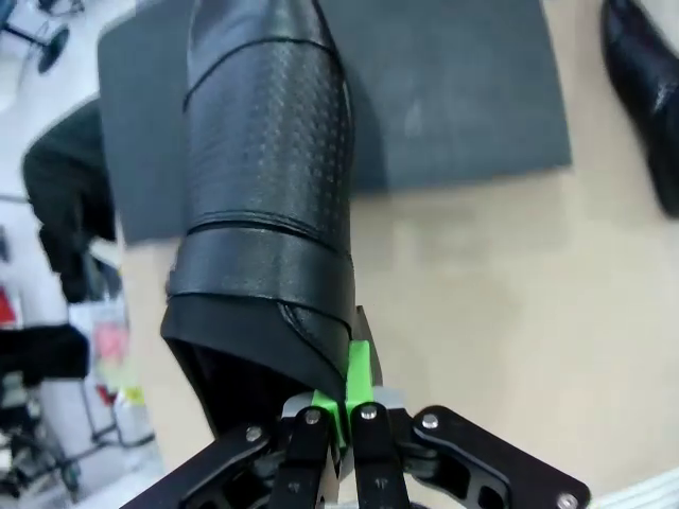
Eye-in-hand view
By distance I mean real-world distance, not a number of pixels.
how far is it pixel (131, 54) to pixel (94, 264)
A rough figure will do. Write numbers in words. one thousand three hundred forty-five millimetres
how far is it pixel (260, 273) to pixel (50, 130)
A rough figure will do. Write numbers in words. eight hundred ninety-eight millimetres
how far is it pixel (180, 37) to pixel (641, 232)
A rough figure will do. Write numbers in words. four hundred ninety-four millimetres
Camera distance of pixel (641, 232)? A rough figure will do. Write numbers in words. three hundred eight millimetres
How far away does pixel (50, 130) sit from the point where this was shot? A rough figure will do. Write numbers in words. six hundred sixty-four millimetres
